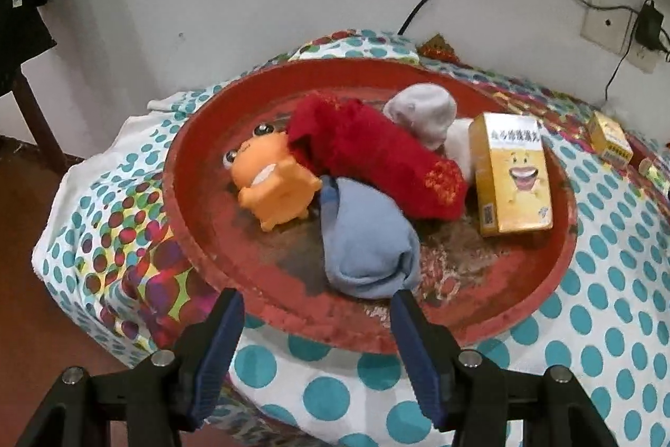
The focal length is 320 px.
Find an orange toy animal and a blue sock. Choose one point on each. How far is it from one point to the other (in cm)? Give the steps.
Orange toy animal: pixel (274, 181), depth ≈ 19.2 cm
Blue sock: pixel (366, 244), depth ≈ 17.2 cm
Difference across the image ≈ 6.3 cm
Depth difference = 19.2 − 17.2 = 2.0 cm
Straight-line distance = √(difference across the image² + depth difference²) = √(6.3² + 2.0²) = 6.6 cm
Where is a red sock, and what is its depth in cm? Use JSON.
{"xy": [374, 155], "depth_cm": 19.6}
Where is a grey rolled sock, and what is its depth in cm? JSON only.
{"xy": [421, 110], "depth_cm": 19.1}
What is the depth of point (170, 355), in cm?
7.4
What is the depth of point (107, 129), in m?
0.899
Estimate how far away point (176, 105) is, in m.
0.605
